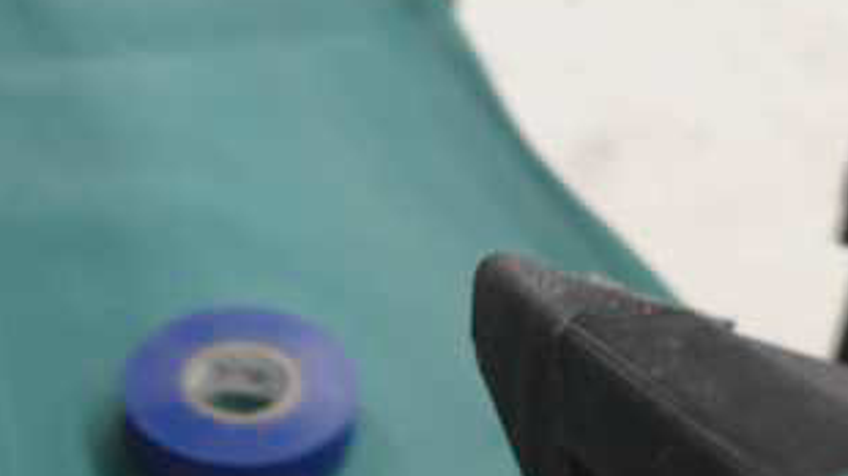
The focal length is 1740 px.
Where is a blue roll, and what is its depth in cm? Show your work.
Location: (242, 398)
Opposite edges: (127, 407), (356, 407)
Apparent size = 356 − 127 = 229 px
Real size ≈ 7.1 cm
Distance from the camera = focal length × real size ÷ apparent size = 1740 × 7.1 ÷ 229 = 53.9 cm
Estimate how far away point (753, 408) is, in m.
0.114
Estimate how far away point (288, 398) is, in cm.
54.3
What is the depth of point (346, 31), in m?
0.771
